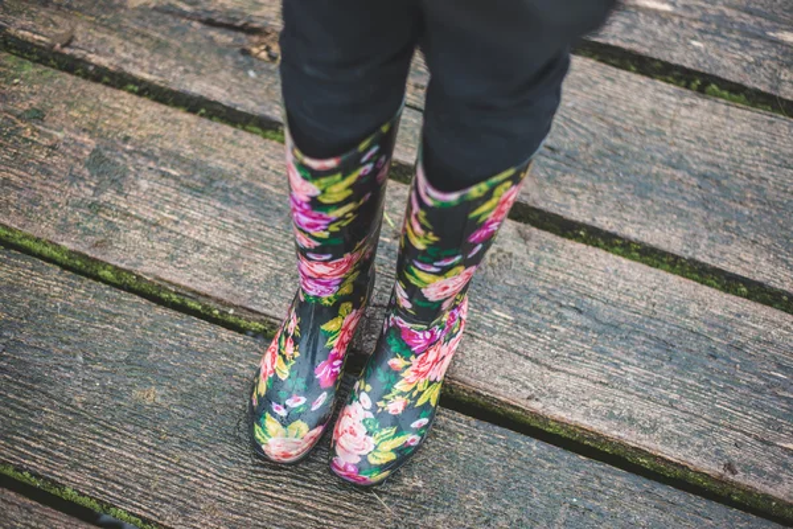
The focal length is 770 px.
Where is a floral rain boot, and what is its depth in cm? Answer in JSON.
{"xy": [321, 292], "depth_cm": 78.6}
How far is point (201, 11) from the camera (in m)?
1.090
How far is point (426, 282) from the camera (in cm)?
71.4
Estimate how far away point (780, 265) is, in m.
0.962
